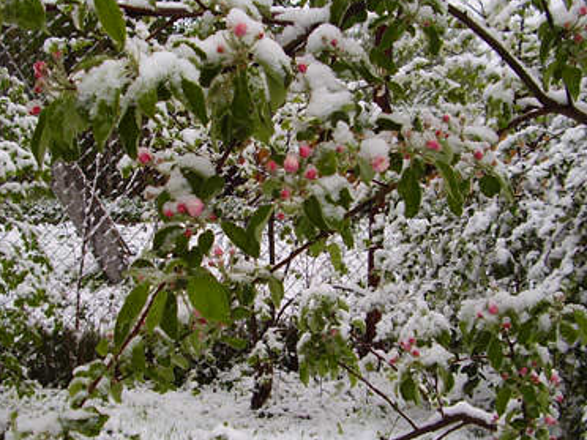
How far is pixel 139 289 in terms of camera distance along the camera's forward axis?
617 millimetres

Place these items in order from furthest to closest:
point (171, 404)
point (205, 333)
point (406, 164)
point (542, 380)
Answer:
point (171, 404) → point (542, 380) → point (205, 333) → point (406, 164)

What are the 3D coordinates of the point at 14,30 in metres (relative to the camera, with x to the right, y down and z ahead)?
(-2.19, -1.49, 4.18)

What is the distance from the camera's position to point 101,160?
14.7 ft

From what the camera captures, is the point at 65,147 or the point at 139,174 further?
the point at 139,174

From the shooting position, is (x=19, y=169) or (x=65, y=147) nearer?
(x=65, y=147)

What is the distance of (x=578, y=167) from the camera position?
2.95 metres

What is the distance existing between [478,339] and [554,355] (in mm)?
1909

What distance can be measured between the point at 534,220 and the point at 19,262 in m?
2.88

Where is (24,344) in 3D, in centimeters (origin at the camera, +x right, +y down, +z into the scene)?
(-196, 91, 388)

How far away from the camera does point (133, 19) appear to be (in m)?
1.28

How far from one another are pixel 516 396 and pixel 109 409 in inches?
123

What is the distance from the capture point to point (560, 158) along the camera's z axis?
3005mm

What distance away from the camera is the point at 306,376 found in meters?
1.48

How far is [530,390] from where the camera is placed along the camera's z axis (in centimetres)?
121

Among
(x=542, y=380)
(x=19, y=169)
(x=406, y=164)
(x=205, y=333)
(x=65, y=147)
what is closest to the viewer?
(x=65, y=147)

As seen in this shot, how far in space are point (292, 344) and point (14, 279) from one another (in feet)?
7.43

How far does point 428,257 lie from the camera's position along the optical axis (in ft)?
11.6

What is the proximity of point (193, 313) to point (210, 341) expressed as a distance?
0.20 meters

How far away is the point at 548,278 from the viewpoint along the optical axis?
111 inches

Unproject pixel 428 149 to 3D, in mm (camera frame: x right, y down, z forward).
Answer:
(220, -116, 892)

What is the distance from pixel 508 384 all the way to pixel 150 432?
9.13 ft

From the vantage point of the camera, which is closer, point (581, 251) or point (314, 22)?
point (314, 22)
